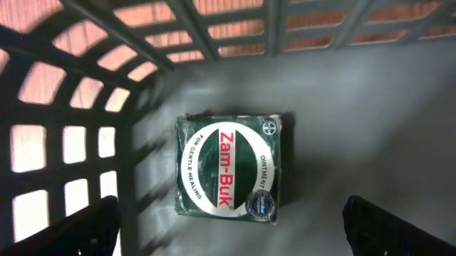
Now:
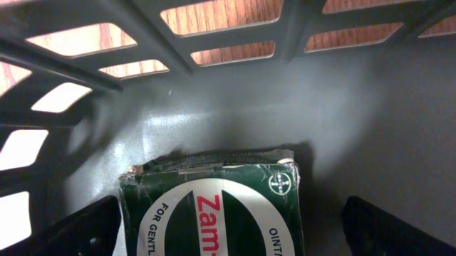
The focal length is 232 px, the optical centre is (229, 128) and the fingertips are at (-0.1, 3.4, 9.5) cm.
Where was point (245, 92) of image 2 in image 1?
[248, 76]
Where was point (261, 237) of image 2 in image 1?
[255, 161]
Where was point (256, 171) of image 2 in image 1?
[256, 120]
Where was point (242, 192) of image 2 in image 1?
[247, 132]
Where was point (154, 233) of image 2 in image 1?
[192, 152]
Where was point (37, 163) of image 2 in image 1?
[121, 112]
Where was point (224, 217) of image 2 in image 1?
[235, 146]
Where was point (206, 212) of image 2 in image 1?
[224, 142]
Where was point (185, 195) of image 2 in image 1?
[214, 131]
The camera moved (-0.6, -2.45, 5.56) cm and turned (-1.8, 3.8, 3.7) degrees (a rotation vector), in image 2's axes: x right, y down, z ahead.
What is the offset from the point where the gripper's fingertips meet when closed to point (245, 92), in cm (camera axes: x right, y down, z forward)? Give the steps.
Same point in image 1: (248, 76)
Lens distortion: small
Corrected for the turn = (248, 76) rotated by (1.8, -3.8, -3.7) degrees = (229, 68)
Parallax in y = 68 - 92 = -24 px
Pixels from centre = 68 - 128 = -60 px
Depth = (focal length * move down - pixels from centre * move ahead) / parallax = (232 * (-2.45) - (-60) * 5.56) / (-24) = (-568.4 - (-333.6)) / (-24) = -234.8 / (-24) = 9.8 cm
Right of the camera = (x - centre x) * depth / focal length = (245 - 229) * 9.8 / 232 = 0.7 cm
Down from the camera = (y - centre y) * depth / focal length = (92 - 128) * 9.8 / 232 = -1.5 cm
From the fingertips = (right, down, depth) - fingertips = (0.7, -1.5, 9.8) - (-0.1, 3.4, 9.5) = (0.8, -4.9, 0.3) cm
Would closing now pinch that exact spot? no
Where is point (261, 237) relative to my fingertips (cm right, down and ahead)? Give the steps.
Same point in image 1: (255, 161)
Lens distortion: small
Corrected for the turn = (255, 161) rotated by (1.8, -3.8, -3.7) degrees = (241, 152)
Parallax in y = 152 - 237 = -85 px
Pixels from centre = 152 - 128 = 24 px
Depth = (focal length * move down - pixels from centre * move ahead) / parallax = (232 * (-2.45) - 24 * 5.56) / (-85) = (-568.4 - 133.44) / (-85) = -701.84 / (-85) = 8.3 cm
Right of the camera = (x - centre x) * depth / focal length = (261 - 229) * 8.3 / 232 = 1.1 cm
Down from the camera = (y - centre y) * depth / focal length = (237 - 128) * 8.3 / 232 = 3.9 cm
From the fingertips = (right, down, depth) - fingertips = (1.1, 3.9, 8.3) - (-0.1, 3.4, 9.5) = (1.2, 0.5, -1.2) cm
Would closing now pinch that exact spot? yes
